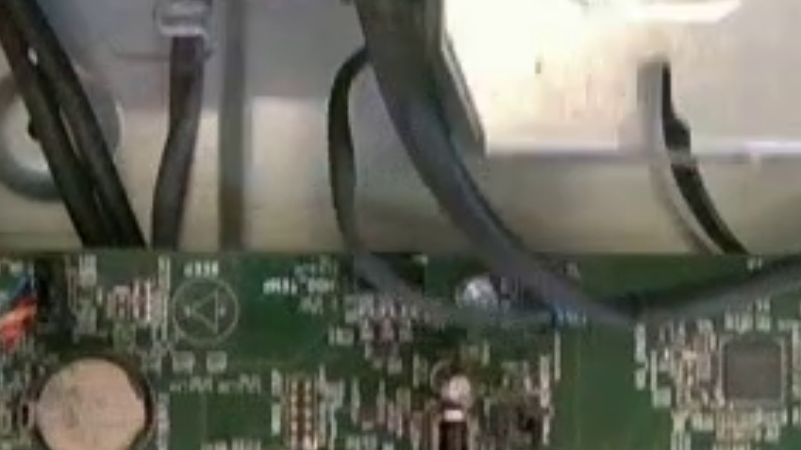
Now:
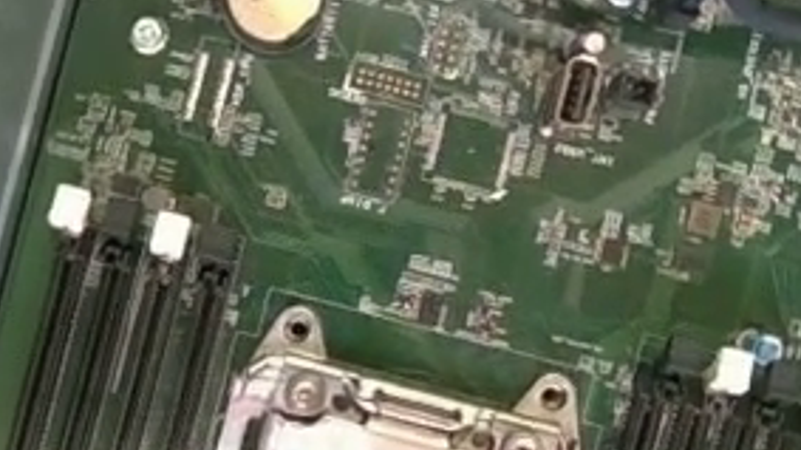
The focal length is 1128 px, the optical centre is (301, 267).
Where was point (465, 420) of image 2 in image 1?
out of view
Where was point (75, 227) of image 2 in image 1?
out of view
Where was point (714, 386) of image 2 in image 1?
out of view
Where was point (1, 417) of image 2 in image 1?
out of view
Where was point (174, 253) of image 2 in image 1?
out of view
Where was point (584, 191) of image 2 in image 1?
out of view
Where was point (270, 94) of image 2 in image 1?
out of view
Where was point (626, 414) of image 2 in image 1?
out of view
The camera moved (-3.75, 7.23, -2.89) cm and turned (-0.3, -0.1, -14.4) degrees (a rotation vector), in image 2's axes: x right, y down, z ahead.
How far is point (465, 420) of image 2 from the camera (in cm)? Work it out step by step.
In image 1: out of view, so can't triangulate
Depth: about 23.2 cm
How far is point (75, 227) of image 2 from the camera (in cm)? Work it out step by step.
In image 1: out of view, so can't triangulate
Depth: about 22.1 cm
